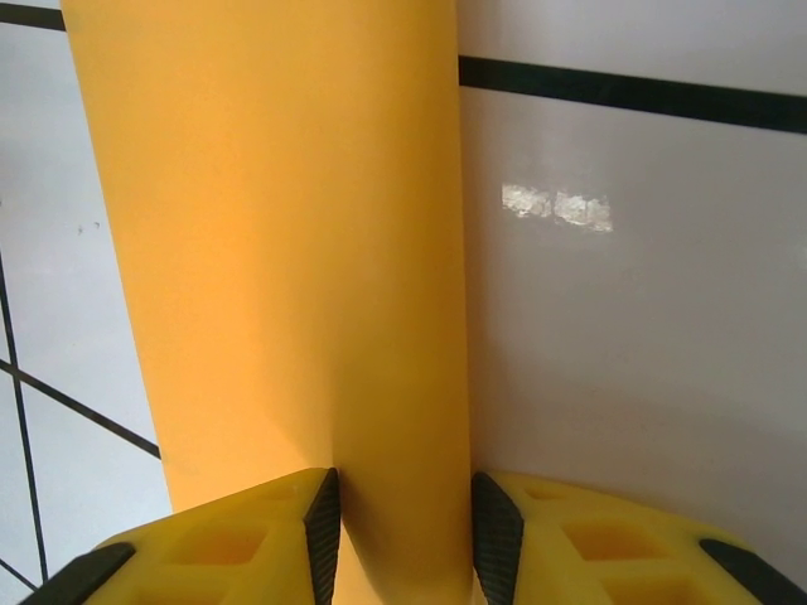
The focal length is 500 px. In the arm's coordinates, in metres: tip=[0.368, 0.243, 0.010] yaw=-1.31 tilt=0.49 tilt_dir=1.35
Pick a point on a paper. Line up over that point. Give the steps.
Paper: pixel (279, 252)
Spot straight below the gripper: (414, 491)
Gap right in the picture ≈ -0.021 m
Gap up in the picture ≈ 0.045 m
Picture right, in the arm's axes = (cos(yaw), sin(yaw)) = (cos(-1.31), sin(-1.31)) = (0.258, -0.966)
Picture up, in the arm's axes = (-sin(yaw), cos(yaw)) = (0.966, 0.258)
Move = gap right × picture right + gap up × picture up = -0.021 × (0.258, -0.966) + 0.045 × (0.966, 0.258) = (0.038, 0.032) m
New position = tip + move = (0.368, 0.243) + (0.038, 0.032) = (0.406, 0.275) m
Length of the move = √(0.038² + 0.032²) = 0.050 m
Lined up already (within 0.02 m)? 0.050 ≥ 0.02, so no
